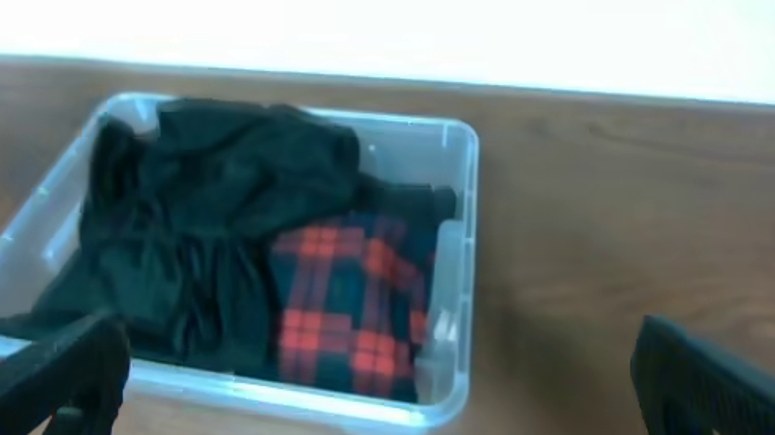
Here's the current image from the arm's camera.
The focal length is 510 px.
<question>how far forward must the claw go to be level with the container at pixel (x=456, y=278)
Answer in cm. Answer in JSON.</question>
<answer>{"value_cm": 26.2}</answer>
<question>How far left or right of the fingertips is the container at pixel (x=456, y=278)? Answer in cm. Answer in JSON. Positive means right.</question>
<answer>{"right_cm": 5.9}</answer>
